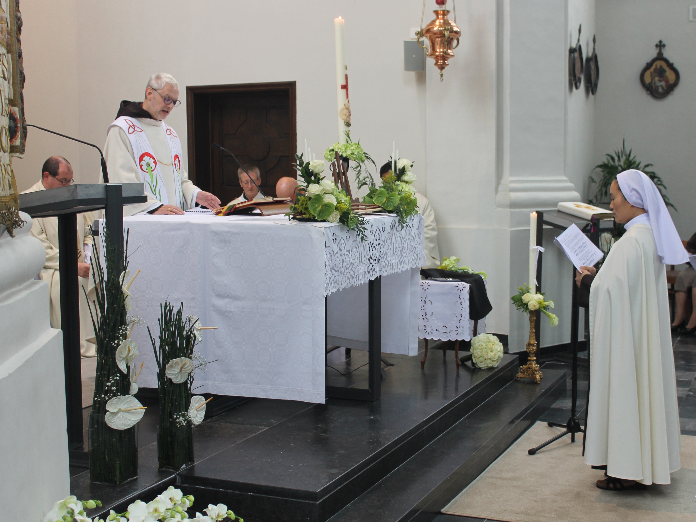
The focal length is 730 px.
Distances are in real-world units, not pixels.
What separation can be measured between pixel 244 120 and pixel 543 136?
131 inches

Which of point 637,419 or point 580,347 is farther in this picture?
point 580,347

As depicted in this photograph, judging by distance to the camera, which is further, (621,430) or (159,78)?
(159,78)

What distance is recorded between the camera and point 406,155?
7309 millimetres

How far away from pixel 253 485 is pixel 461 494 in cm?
130

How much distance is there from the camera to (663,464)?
3.80m

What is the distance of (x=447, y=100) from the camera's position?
693cm

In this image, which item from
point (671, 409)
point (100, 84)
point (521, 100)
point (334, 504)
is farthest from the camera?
point (100, 84)

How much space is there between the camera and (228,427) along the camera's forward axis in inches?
154

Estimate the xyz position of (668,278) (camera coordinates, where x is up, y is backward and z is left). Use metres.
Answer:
(-0.21, -8.73, -3.82)

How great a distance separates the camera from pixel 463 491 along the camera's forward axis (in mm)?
3975

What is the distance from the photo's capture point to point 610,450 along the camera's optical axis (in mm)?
3808

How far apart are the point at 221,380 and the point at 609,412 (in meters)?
2.01

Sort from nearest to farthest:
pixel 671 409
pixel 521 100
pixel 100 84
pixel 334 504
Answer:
pixel 334 504, pixel 671 409, pixel 521 100, pixel 100 84

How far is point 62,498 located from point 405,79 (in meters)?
6.11

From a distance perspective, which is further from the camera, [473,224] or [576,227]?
[473,224]

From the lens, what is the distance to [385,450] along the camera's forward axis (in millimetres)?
3658

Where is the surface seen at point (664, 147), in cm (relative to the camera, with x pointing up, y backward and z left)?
(155, -1002, -432)

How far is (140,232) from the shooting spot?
3.74 meters

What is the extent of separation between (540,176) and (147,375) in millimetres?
4442

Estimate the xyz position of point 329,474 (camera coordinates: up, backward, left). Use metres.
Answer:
(-0.95, -3.27, 0.08)

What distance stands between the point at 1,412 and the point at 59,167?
190 inches

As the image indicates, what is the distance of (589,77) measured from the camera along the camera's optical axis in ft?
29.9
